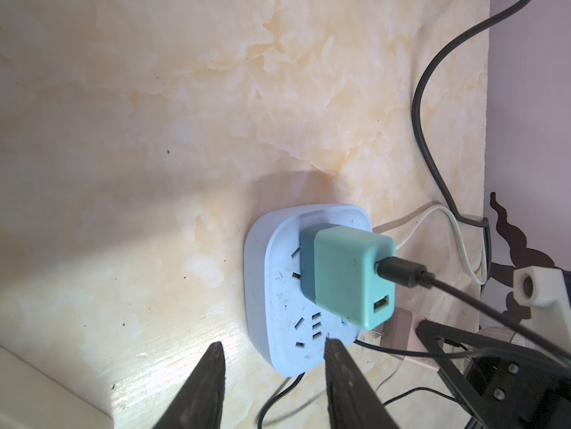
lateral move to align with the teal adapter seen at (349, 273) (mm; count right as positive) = 37
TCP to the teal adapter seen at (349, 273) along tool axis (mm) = 33
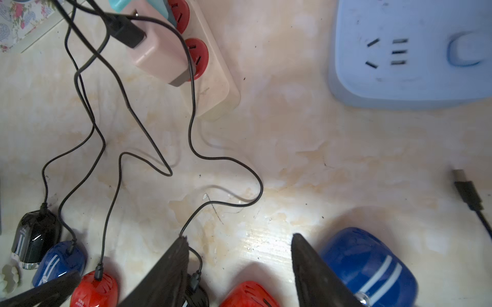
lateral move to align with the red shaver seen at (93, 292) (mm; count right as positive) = -174
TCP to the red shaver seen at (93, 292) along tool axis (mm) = 47
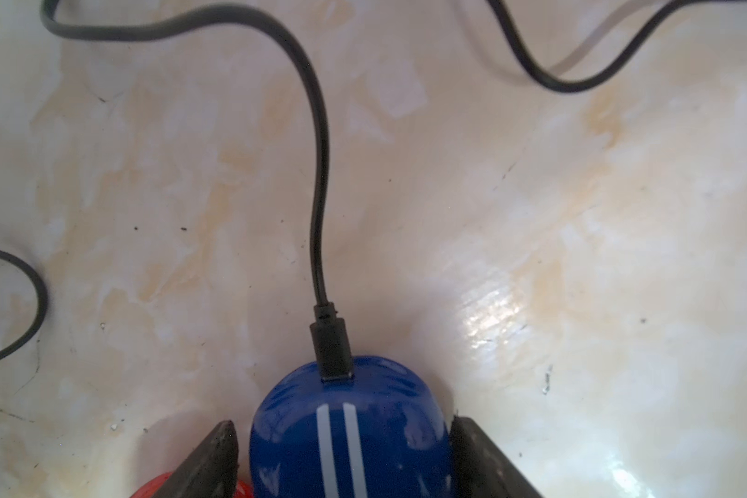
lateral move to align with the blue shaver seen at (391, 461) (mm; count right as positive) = 13
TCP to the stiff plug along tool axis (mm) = 6
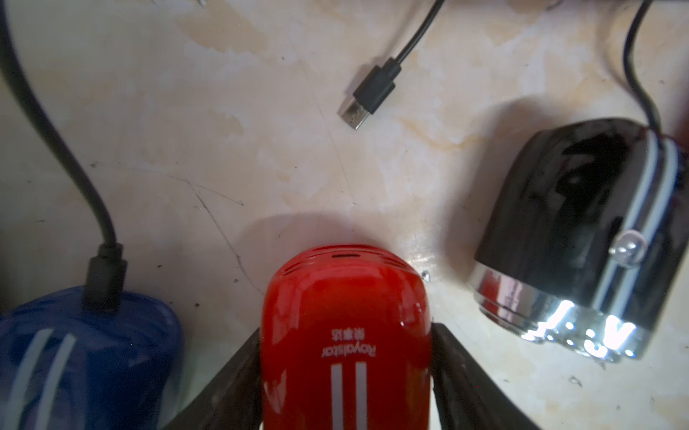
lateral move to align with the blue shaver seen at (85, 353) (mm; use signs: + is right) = -72
